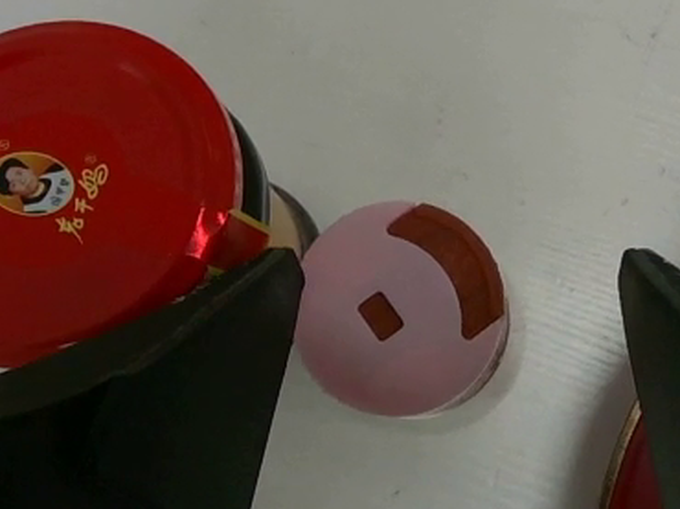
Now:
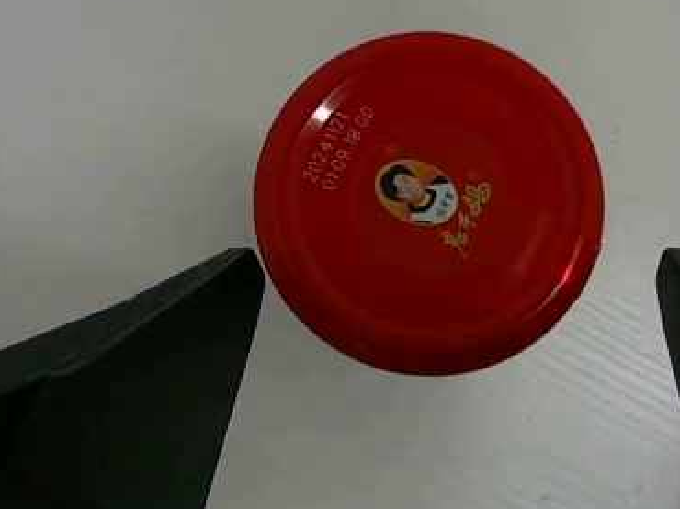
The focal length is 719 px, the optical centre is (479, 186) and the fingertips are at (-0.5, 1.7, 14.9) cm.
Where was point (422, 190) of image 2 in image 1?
[36, 180]
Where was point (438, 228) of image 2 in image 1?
[53, 217]
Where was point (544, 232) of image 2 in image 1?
[165, 205]
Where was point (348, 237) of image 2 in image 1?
out of view
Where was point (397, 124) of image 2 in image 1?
[10, 117]
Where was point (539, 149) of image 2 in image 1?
[160, 122]
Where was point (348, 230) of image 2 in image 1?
out of view
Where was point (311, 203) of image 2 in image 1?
out of view
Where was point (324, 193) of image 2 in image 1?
out of view
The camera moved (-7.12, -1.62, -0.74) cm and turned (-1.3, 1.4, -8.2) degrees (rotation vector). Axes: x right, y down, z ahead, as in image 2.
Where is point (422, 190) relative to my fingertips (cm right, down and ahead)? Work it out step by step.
In image 1: (36, 180)
Lens distortion: small
Corrected for the turn = (36, 180) rotated by (1.3, -1.4, 8.2) degrees = (17, 98)
Parallax in x = 17 - 422 = -405 px
Pixels from centre = 17 - 479 = -462 px
Depth = (focal length × move right - pixels from centre × move ahead) / parallax = (719 × (-7.12) - (-462) × (-0.74)) / (-405) = (-5119.28 - 341.88) / (-405) = -5461.16 / (-405) = 13.5 cm
Right of the camera = (x - centre x) × depth / focal length = (422 - 479) × 13.5 / 719 = -1.1 cm
Down from the camera = (y - centre y) × depth / focal length = (190 - 186) × 13.5 / 719 = 0.1 cm
From the fingertips = (right, down, depth) - fingertips = (-1.1, 0.1, 13.5) - (-0.5, 1.7, 14.9) = (-0.6, -1.6, -1.4) cm
Between the fingers? no
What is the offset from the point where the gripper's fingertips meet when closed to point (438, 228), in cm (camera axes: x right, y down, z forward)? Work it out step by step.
In image 1: (53, 217)
Lens distortion: small
Corrected for the turn = (53, 217) rotated by (1.3, -1.4, 8.2) degrees = (30, 138)
Parallax in x = 30 - 438 = -408 px
Pixels from centre = 30 - 479 = -449 px
Depth = (focal length × move right - pixels from centre × move ahead) / parallax = (719 × (-7.12) - (-449) × (-0.74)) / (-408) = (-5119.28 - 332.26) / (-408) = -5451.54 / (-408) = 13.4 cm
Right of the camera = (x - centre x) × depth / focal length = (438 - 479) × 13.4 / 719 = -0.8 cm
Down from the camera = (y - centre y) × depth / focal length = (228 - 186) × 13.4 / 719 = 0.8 cm
From the fingertips = (right, down, depth) - fingertips = (-0.8, 0.8, 13.4) - (-0.5, 1.7, 14.9) = (-0.3, -0.9, -1.5) cm
Between the fingers? maybe
